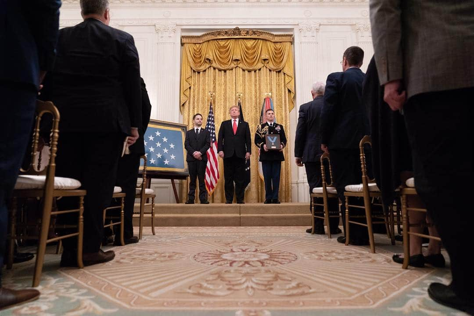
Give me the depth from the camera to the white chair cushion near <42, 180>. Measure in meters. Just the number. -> 2.029
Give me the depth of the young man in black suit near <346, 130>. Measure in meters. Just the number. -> 3.204
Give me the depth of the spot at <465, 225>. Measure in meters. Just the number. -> 1.515
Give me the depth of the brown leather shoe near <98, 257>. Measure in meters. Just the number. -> 2.390
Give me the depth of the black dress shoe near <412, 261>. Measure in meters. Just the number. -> 2.270
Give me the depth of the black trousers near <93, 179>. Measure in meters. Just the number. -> 2.354
